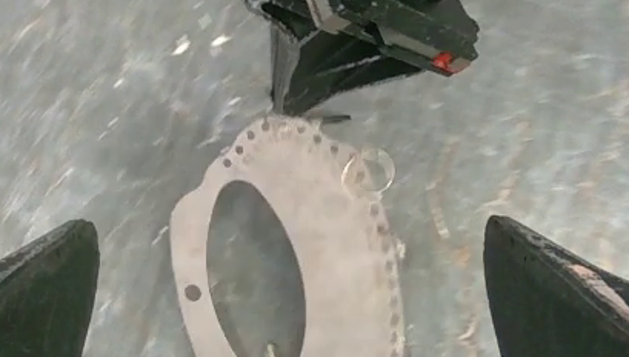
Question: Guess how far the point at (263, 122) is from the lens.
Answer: ~34.9 centimetres

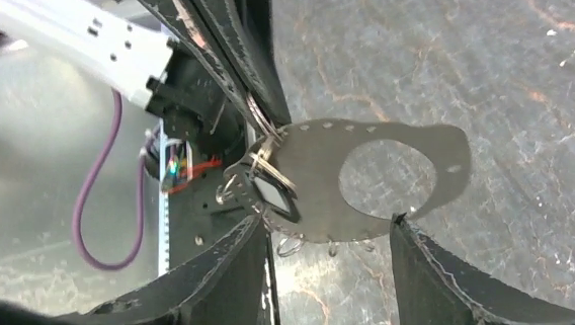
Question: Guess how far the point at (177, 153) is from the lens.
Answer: ~56.5 centimetres

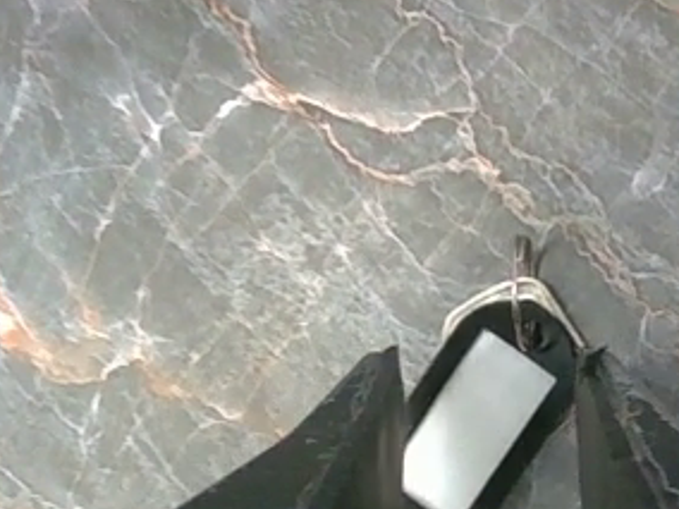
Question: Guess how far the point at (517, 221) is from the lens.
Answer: ~16.5 centimetres

